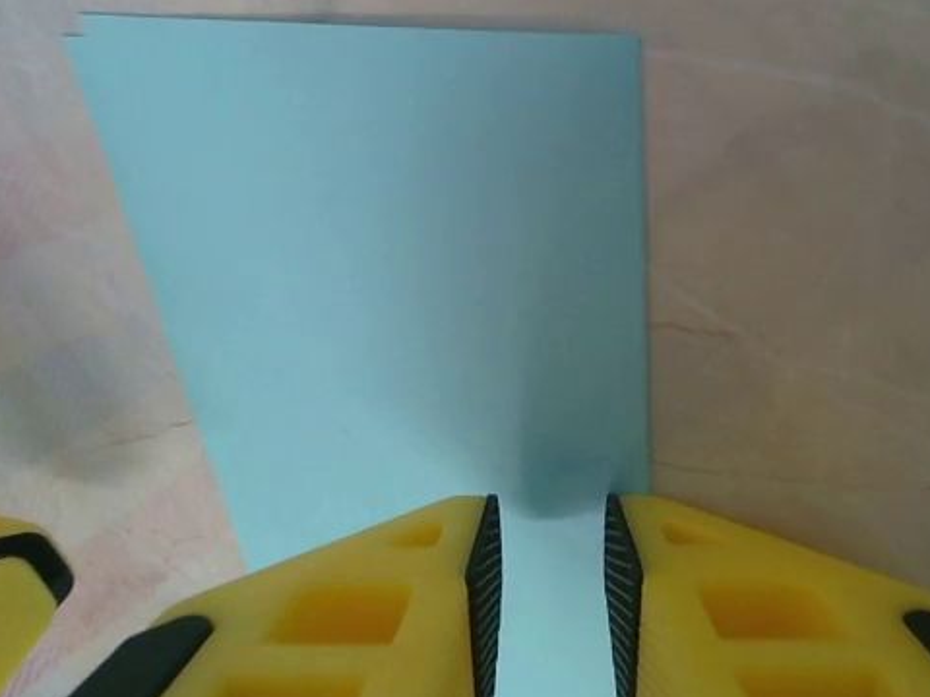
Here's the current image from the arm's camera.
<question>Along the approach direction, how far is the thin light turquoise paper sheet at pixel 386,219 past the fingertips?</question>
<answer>0.019 meters</answer>
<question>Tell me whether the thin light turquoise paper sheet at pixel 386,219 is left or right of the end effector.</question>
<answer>Left</answer>
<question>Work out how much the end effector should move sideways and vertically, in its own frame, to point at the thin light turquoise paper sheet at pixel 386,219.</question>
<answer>Left by 0.021 meters, up by 0.033 meters</answer>
